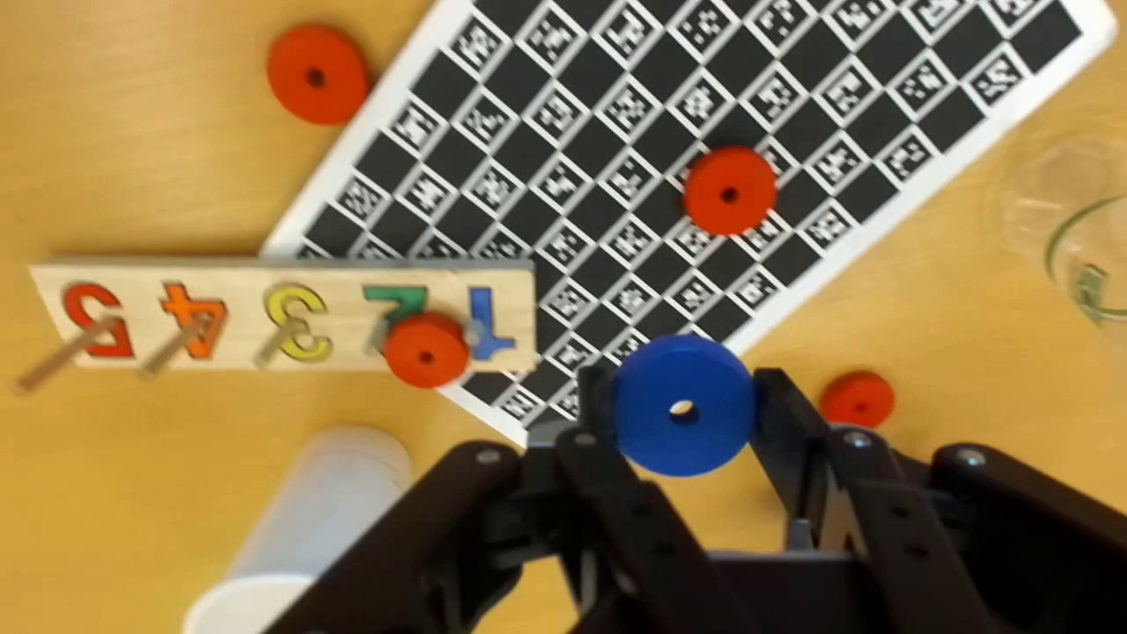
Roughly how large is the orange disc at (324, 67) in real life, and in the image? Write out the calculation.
Actual size ~ 3.6 cm
Edges: (286, 107), (350, 42)
Apparent size = sqrt((350 - 286)**2 + (107 - 42)**2) = 91 px
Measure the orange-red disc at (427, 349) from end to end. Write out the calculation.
Actual size ~ 3.5 cm
Edges: (388, 363), (463, 338)
Apparent size = sqrt((463 - 388)**2 + (363 - 338)**2) = 79 px
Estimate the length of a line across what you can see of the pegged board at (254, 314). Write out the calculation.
Actual size ~ 21.4 cm
Edges: (49, 313), (533, 316)
Apparent size = sqrt((533 - 49)**2 + (316 - 313)**2) = 484 px
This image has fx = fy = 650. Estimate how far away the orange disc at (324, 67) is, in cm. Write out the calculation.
Depth = focal length * actual size / apparent size = 650 * 3.6 / 91 = 25.7 cm
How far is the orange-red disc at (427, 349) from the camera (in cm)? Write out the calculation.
Depth = focal length * actual size / apparent size = 650 * 3.5 / 79 = 28.8 cm
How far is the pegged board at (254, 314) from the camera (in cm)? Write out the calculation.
Depth = focal length * actual size / apparent size = 650 * 21.4 / 484 = 28.7 cm
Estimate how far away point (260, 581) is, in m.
0.246
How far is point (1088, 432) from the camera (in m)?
0.379
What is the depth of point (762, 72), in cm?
24.7
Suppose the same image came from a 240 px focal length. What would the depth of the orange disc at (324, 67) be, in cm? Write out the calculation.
Depth = focal length * actual size / apparent size = 240 * 3.6 / 91 = 9.5 cm
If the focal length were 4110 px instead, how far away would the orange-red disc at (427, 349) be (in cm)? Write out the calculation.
Depth = focal length * actual size / apparent size = 4110 * 3.5 / 79 = 182.1 cm
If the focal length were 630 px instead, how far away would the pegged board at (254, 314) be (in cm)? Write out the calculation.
Depth = focal length * actual size / apparent size = 630 * 21.4 / 484 = 27.9 cm
